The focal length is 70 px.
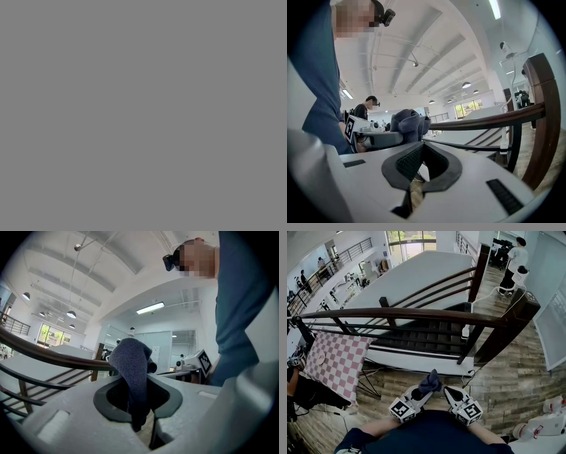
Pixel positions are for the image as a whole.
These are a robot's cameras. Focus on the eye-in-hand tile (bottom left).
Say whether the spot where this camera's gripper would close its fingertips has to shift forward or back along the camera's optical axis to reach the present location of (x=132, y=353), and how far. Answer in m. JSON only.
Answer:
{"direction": "back", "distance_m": 0.022}

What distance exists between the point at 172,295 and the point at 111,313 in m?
2.355

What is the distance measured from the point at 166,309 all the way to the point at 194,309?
1.309 m

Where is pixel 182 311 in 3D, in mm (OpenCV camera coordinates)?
(1915, -1331, 2438)

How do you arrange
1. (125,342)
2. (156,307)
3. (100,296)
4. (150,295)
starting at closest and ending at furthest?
(125,342), (150,295), (156,307), (100,296)

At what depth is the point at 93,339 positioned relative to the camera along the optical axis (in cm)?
291.0

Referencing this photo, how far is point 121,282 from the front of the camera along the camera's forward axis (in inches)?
81.78

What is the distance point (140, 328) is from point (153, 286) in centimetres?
264.1

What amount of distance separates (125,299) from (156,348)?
2126 mm

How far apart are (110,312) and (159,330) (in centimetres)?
212.3

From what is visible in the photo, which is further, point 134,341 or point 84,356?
point 84,356

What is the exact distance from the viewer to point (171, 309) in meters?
2.748

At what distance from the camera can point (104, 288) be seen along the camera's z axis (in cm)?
230.0

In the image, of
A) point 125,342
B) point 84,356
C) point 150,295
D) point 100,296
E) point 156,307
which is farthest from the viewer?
point 100,296

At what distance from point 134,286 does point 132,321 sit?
270.1 cm

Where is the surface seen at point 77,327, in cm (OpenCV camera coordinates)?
(-538.5, -120.7, 451.9)

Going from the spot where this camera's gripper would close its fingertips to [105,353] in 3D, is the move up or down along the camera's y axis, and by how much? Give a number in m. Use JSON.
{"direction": "down", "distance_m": 0.809}

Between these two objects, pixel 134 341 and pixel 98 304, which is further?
pixel 98 304

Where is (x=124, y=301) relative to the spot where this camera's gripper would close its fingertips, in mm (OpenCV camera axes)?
(-307, -945, 1200)

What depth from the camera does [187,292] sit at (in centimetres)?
163.0

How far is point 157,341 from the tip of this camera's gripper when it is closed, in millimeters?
2797

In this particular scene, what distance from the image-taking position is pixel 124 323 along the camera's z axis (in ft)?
12.415

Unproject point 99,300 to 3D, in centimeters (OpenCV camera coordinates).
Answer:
(-220.6, -234.5, 307.2)

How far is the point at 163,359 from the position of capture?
2380mm

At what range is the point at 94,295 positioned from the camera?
2699 mm

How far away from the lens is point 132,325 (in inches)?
156.30

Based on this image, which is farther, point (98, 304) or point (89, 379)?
point (98, 304)
